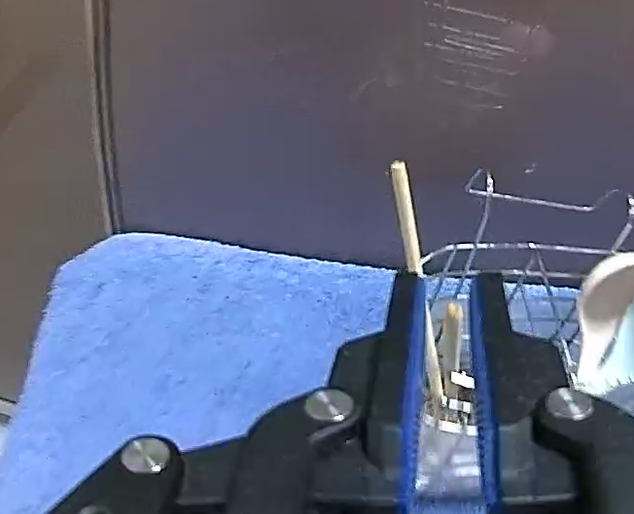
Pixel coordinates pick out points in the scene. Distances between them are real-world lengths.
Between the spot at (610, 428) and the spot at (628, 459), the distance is 0.3in.
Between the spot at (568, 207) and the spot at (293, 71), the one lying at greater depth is the spot at (568, 207).
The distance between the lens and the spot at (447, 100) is 13.5in.
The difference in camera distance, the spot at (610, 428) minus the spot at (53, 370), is -10.7in.
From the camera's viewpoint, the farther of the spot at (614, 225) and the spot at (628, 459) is the spot at (614, 225).
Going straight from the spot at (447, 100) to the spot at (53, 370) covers 11.8in.
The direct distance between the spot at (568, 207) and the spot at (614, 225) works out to 1.8in.
